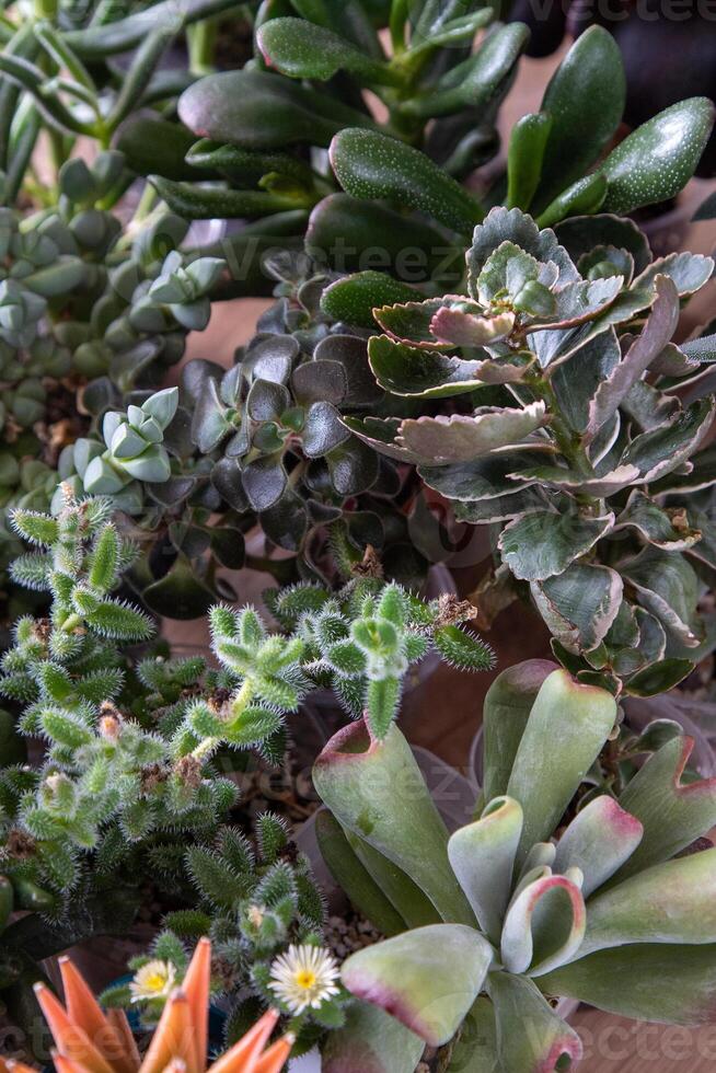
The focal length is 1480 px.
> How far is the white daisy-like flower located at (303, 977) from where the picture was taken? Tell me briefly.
Approximately 340 mm.
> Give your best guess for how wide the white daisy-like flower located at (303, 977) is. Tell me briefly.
Approximately 16 mm.
